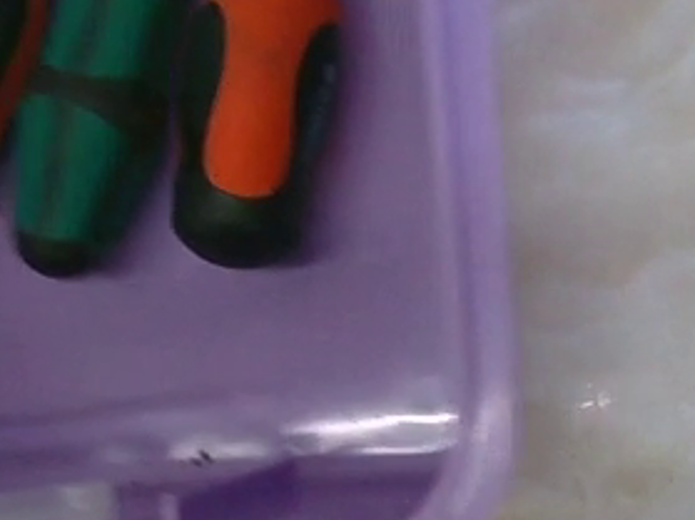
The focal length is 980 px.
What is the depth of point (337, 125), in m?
0.20
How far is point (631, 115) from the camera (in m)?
0.19
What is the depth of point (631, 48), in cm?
18.6
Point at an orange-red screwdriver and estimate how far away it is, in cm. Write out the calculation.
Pixel: (257, 78)
Edge pixels: (197, 15), (340, 32)
Apparent size = √((340 - 197)² + (32 - 15)²) = 144 px
Physical size ≈ 2.7 cm
Depth = focal length · physical size / apparent size = 980 · 2.7 / 144 = 18.4 cm
